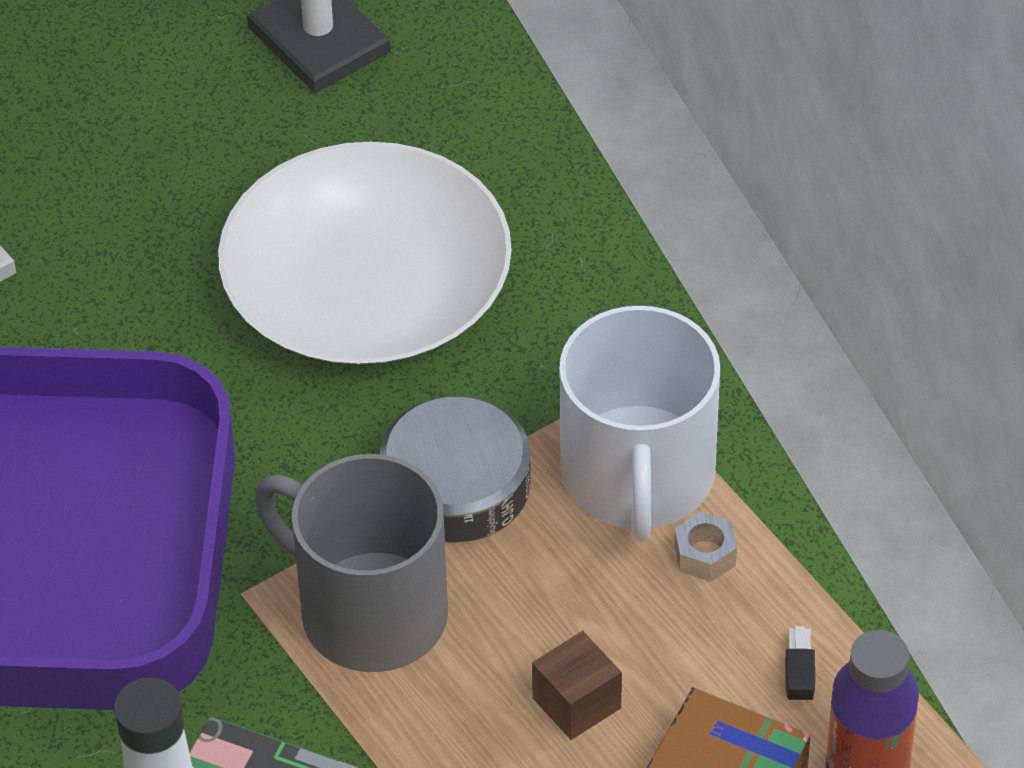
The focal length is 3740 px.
Input: How far from the camera would you say the can at [466, 461] is?
[A] 15.1 ft
[B] 6.9 ft
[C] 32.9 ft
Output: B
Input: how far away is the bowl at [364, 252] from the camera in this shot
[A] 25.1 ft
[B] 46.3 ft
[C] 13.6 ft
[D] 7.4 ft
Output: D
Input: is the mug at [363, 535] further away than 4 ft from cam
[A] No
[B] Yes
Output: B
Input: What's farther from the viewpoint: the plug at [800, 665] or pixel [681, 19]?
[A] the plug at [800, 665]
[B] pixel [681, 19]
Output: B
Input: Measure how far the bowl at [364, 252] and pixel [624, 79] are from each other.
[A] 3.4 ft
[B] 5.4 ft
Output: A
Input: Need the farther of pixel [624, 79] and pixel [550, 717] from the camera.
[A] pixel [550, 717]
[B] pixel [624, 79]
Output: B
